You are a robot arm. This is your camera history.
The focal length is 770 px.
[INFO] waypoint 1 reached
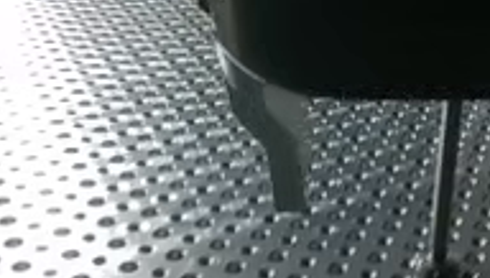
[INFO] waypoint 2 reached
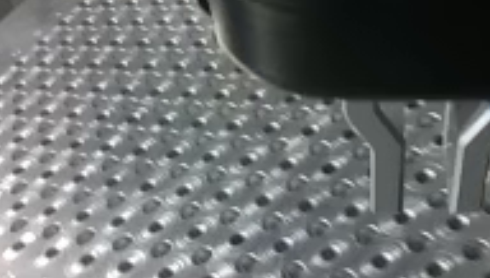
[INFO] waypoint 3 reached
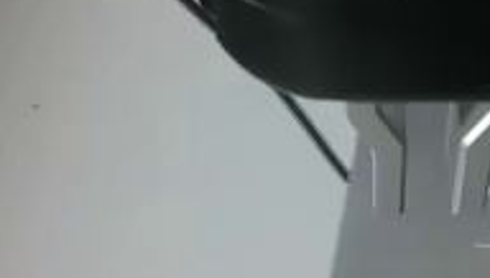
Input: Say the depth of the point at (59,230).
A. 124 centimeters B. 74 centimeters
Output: A
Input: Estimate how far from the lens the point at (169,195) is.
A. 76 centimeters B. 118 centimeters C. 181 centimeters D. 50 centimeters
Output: B
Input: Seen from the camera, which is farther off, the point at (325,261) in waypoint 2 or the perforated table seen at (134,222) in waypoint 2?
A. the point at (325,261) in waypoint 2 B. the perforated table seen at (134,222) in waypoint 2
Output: B
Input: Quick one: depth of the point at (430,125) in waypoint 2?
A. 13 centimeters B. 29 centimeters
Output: B
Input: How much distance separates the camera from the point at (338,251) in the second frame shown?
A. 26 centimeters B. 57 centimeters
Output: A
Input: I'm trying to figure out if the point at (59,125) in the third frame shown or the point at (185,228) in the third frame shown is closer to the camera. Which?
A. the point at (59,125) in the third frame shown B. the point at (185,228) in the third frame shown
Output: B
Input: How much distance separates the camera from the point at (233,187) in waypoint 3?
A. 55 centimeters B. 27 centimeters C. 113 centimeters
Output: C
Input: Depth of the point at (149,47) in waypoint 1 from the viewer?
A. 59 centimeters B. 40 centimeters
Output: A
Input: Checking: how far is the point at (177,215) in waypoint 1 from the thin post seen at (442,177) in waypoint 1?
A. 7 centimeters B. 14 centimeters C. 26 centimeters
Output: B
